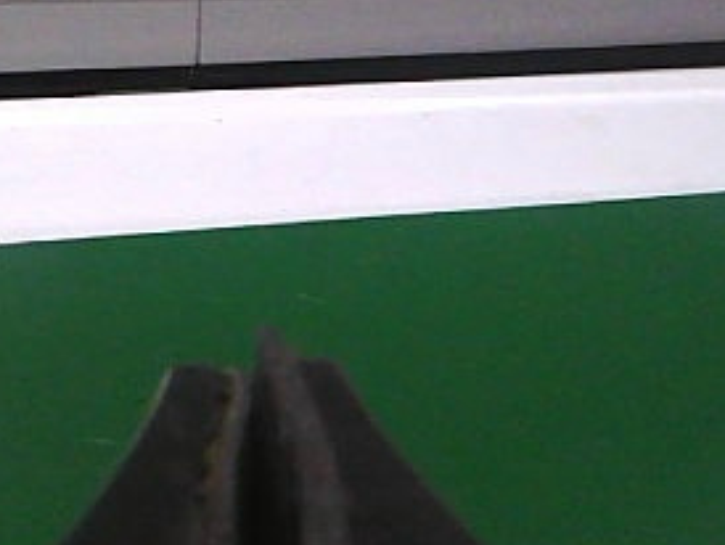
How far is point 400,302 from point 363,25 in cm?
20.4

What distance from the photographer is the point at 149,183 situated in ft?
1.78

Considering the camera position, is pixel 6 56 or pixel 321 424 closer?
pixel 321 424

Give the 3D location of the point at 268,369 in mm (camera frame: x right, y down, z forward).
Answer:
(-8, 8, 112)

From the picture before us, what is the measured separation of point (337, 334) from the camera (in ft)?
1.34

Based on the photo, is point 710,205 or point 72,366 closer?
point 72,366

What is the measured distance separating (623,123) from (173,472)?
1.782 ft

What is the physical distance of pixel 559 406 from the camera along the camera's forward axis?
40.1 centimetres

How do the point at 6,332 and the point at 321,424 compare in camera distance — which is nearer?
the point at 321,424

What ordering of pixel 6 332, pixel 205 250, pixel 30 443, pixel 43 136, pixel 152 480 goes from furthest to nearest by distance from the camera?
pixel 43 136 > pixel 205 250 > pixel 6 332 > pixel 30 443 > pixel 152 480

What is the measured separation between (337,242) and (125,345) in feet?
0.27

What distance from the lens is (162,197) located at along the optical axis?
539 mm

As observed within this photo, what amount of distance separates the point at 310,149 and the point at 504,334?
0.598 ft

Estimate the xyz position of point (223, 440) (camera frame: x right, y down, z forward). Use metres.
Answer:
(-0.010, 0.012, 0.094)

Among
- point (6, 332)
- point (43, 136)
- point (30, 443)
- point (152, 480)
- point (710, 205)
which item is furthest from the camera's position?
point (43, 136)

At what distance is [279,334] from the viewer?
16.05 inches

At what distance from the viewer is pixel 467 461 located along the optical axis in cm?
38.4

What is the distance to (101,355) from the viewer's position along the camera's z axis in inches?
15.47

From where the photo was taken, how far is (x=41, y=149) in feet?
1.80

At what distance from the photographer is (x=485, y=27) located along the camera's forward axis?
1.978 feet

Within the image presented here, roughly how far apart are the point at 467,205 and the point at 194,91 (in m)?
0.14

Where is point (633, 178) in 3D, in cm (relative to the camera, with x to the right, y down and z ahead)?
(11.8, -4.2, 58.1)

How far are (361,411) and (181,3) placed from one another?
1.567 feet
